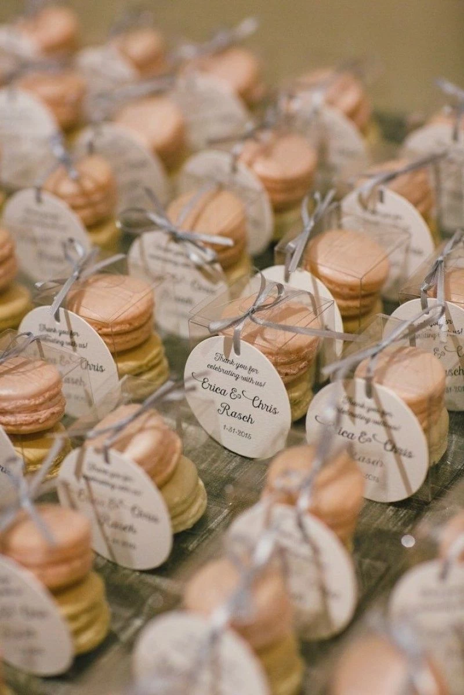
Which is farther from the spot the photo was taken from, the silver ribbon at (268,306) or the white gift tag at (307,569)?
the silver ribbon

The white gift tag at (307,569): how long?
approximately 5.4 centimetres

How long is the macaron at (263,601) at its longest point?
approximately 3.8 centimetres

What is the true length of the stack of macaron at (158,461), not its size in pixels?
approximately 5.5 centimetres

how far is it the silver ribbon at (268,306) to the white gift tag at (307,569)
approximately 15.2 centimetres

